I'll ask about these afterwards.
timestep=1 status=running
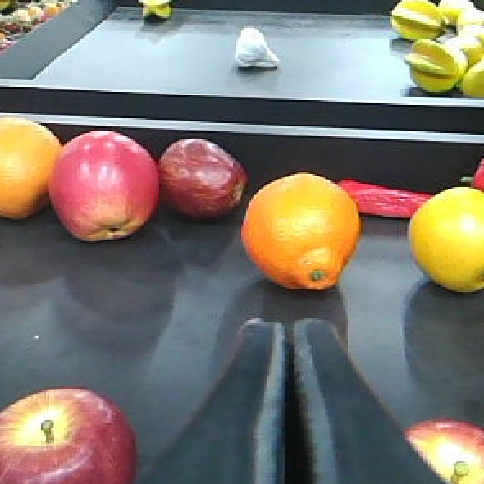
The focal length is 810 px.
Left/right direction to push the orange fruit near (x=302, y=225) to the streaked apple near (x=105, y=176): left.
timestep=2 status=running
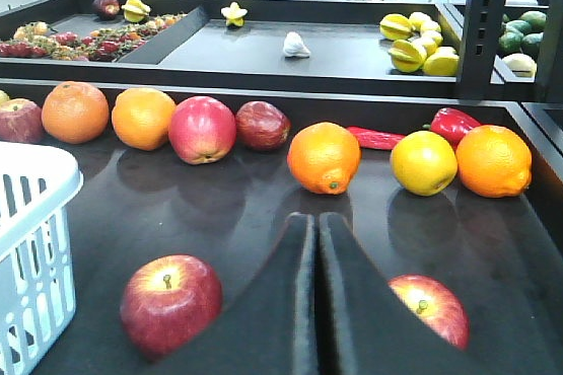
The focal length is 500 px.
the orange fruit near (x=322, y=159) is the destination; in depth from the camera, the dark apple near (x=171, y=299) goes farther
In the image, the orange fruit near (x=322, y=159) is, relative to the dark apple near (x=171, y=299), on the right.
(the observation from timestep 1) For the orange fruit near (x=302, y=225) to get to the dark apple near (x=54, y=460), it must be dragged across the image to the left.
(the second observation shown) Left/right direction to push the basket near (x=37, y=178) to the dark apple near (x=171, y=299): right.
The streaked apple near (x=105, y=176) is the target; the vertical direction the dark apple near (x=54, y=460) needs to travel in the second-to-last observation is up.
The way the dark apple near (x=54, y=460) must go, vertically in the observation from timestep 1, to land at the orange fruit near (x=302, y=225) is up.
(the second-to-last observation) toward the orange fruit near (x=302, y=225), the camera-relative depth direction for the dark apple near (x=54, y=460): farther
